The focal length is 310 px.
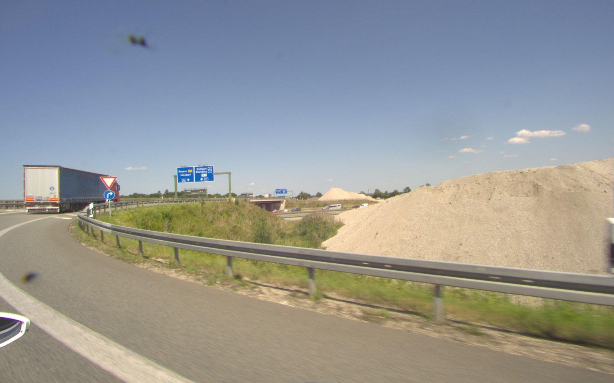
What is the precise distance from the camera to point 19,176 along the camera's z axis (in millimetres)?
25851

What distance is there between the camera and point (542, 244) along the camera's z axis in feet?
71.8

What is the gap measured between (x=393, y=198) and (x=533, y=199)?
1902 centimetres

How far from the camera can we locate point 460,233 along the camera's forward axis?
1015 inches

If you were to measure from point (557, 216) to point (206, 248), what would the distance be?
26.6m

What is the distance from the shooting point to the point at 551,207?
24.2 m

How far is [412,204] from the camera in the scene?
33032 millimetres

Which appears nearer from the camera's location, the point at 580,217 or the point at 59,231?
the point at 59,231

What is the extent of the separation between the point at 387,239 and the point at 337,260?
599 centimetres

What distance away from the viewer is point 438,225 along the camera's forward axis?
27.8 metres

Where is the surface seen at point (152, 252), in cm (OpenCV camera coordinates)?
(-446, 152, 903)

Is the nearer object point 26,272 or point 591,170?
point 26,272

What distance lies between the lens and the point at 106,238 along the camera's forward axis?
40.6 ft

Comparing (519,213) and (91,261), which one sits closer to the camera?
(91,261)

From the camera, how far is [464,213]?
27.4 metres

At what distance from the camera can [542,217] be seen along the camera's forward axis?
77.9ft

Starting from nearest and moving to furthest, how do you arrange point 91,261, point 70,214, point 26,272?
point 26,272 → point 91,261 → point 70,214

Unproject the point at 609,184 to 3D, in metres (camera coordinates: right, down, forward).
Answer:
(24.37, -0.99, 25.32)

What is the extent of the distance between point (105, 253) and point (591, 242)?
27.3m

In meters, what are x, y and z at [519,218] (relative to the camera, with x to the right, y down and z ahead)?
(16.48, 1.56, 24.41)

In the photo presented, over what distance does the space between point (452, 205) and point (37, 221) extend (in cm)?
3132

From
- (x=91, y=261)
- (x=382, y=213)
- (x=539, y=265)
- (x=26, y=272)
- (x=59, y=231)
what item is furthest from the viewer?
(x=382, y=213)

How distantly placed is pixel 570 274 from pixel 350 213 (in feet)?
144
